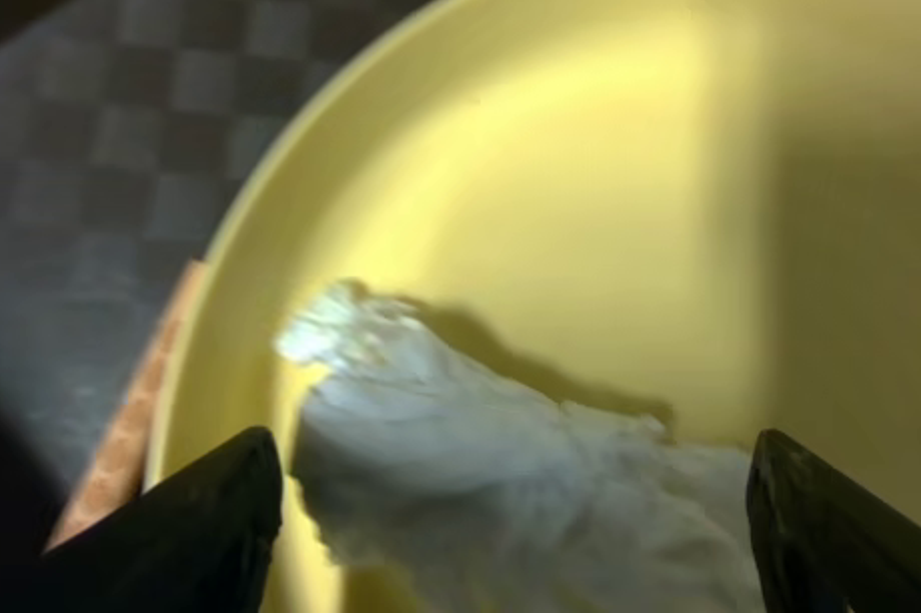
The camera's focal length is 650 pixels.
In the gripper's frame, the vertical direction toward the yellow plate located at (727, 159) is up.
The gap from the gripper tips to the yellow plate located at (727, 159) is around 77 mm.
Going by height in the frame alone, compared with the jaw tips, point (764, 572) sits lower.
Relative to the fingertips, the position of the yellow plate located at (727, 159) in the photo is higher.
